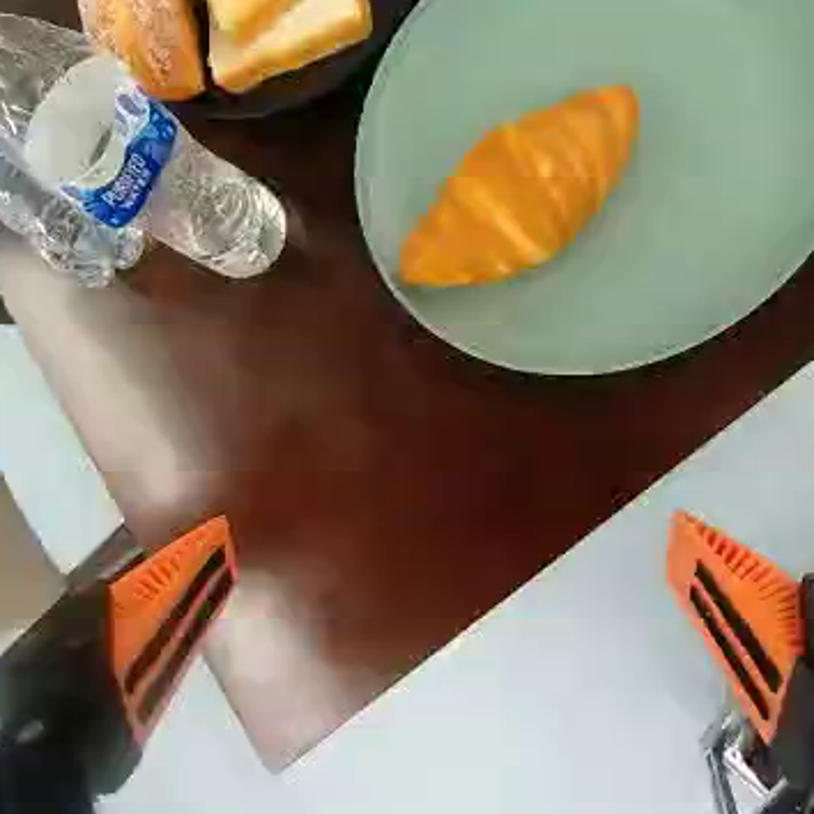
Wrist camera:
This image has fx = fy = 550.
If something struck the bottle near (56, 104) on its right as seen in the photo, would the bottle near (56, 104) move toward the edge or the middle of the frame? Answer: The edge
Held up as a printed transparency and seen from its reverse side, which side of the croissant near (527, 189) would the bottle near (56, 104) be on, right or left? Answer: Right
